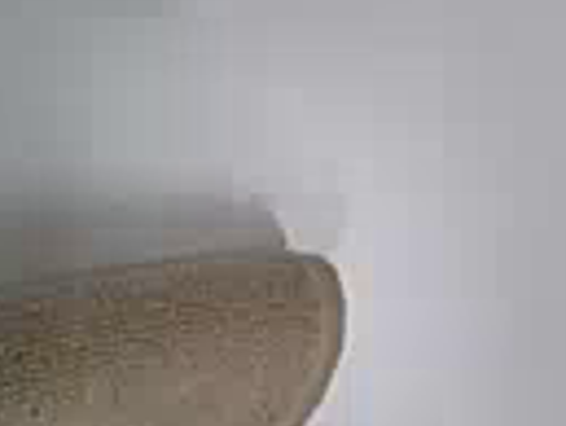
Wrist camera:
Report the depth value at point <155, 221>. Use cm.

About 29.2 cm.

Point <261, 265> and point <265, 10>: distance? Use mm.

About 79 mm.

